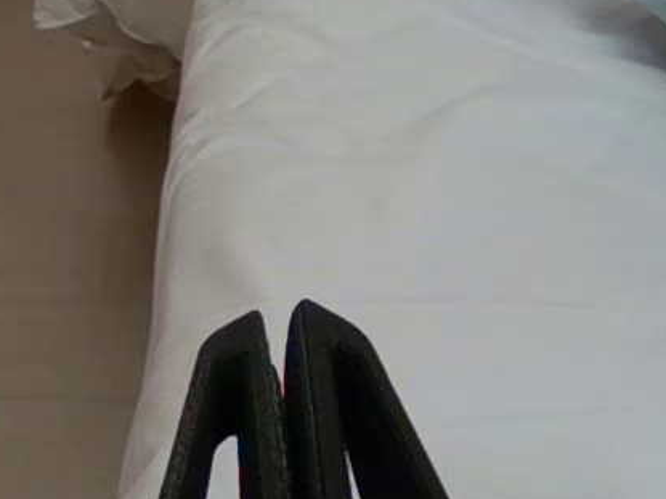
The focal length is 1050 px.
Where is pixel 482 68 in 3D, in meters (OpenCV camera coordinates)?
(0.097, -0.120, 0.746)

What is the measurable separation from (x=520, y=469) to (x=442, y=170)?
22.5cm

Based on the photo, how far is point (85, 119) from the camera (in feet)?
5.94

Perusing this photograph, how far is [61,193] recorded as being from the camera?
5.339 feet

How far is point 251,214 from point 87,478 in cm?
67.2

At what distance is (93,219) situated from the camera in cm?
157.8

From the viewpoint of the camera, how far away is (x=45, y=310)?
1.40m

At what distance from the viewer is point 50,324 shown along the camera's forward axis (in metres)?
1.37

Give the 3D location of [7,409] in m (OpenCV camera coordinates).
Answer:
(-0.406, 0.198, 1.238)

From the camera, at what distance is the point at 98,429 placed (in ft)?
4.03

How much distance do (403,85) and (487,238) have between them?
17.4cm

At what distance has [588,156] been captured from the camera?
2.168ft

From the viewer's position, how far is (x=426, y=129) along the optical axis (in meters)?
0.68

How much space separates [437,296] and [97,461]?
76.2 cm

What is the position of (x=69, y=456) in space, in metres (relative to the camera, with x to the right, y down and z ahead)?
(-0.315, 0.246, 1.189)

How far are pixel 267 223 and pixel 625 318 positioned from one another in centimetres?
19.6

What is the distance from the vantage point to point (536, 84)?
730mm
